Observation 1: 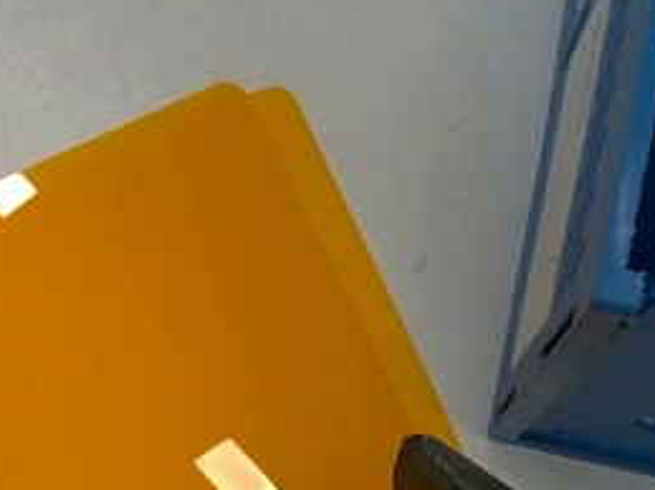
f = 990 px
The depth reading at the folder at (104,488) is 27 cm.
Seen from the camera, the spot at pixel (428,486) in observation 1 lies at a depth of 13 cm.
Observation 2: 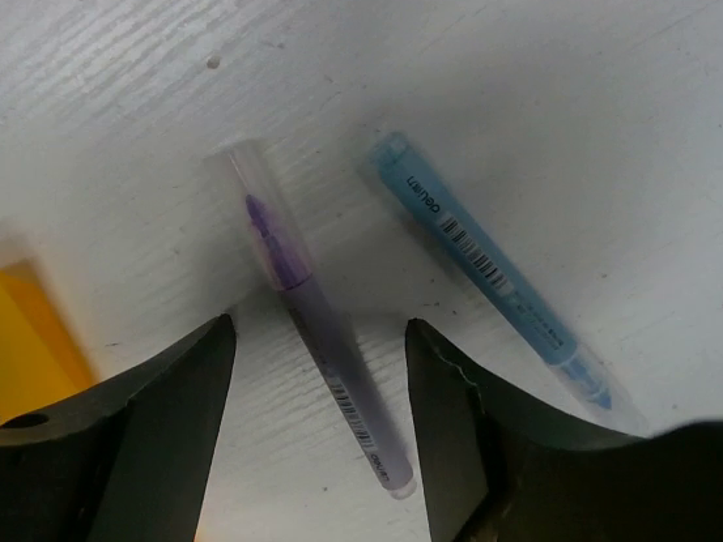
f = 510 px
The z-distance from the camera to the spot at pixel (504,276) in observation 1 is 29 cm.
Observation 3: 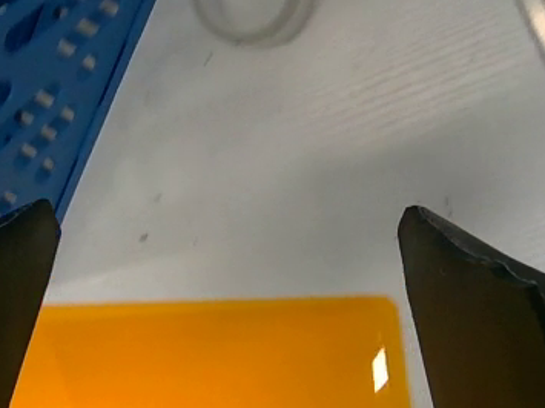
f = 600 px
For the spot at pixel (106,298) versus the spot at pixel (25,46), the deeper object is the spot at pixel (106,298).
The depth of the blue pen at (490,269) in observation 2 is 14 cm.
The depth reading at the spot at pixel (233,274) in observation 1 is 29 cm.
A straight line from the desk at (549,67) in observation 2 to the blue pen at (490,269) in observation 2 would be 5 cm long.
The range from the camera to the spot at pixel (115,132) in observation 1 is 31 cm.
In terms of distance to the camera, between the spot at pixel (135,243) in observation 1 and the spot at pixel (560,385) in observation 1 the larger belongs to the spot at pixel (135,243) in observation 1.
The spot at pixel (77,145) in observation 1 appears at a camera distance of 31 cm.
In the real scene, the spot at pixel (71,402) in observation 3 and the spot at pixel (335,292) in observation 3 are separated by 16 cm, point to point.
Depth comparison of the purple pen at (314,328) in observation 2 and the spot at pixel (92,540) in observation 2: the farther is the purple pen at (314,328) in observation 2.
